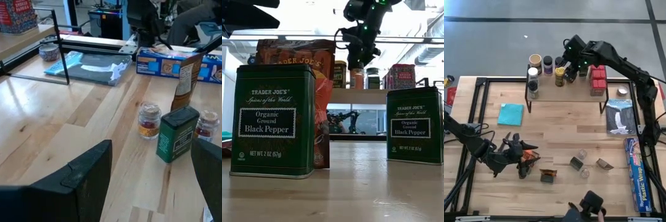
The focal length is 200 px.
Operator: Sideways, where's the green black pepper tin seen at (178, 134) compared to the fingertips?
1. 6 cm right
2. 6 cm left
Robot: 1
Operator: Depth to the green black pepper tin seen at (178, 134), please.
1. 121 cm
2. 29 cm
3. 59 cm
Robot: 2
